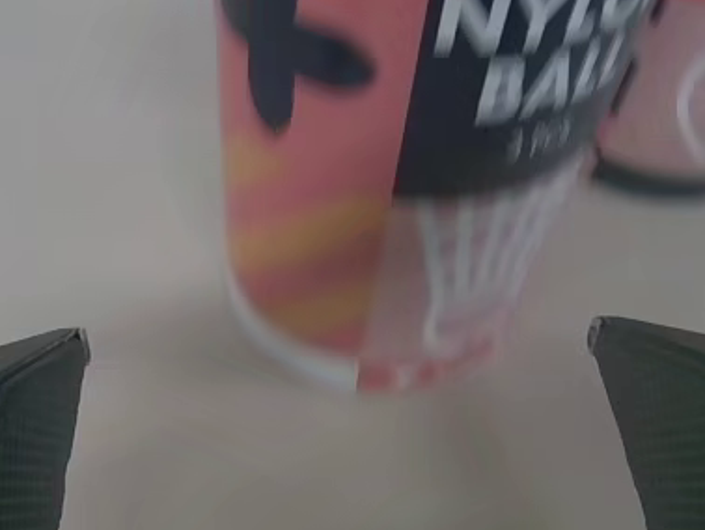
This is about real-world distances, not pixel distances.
Q1. need distance the point at column 303, row 301 to the point at column 291, row 131
A1. 3.5 cm.

Q2. need distance the point at column 633, row 461 to the point at column 396, row 454
A2. 5.0 cm.

Q3. need distance the point at column 664, row 120 to the point at column 459, row 262
A3. 8.2 cm.

Q4. So how much further back is the point at column 664, row 120 than the point at column 327, row 314, then?
A4. 4.4 cm.

Q5. Give the depth of the point at column 459, row 262 relative to the camera.
A5. 12.5 cm.

Q6. Depth to the point at column 396, row 454, please.
A6. 13.6 cm.

Q7. Please verify whether the lens is less than 30 cm from the point at column 303, row 301.
A7. Yes.

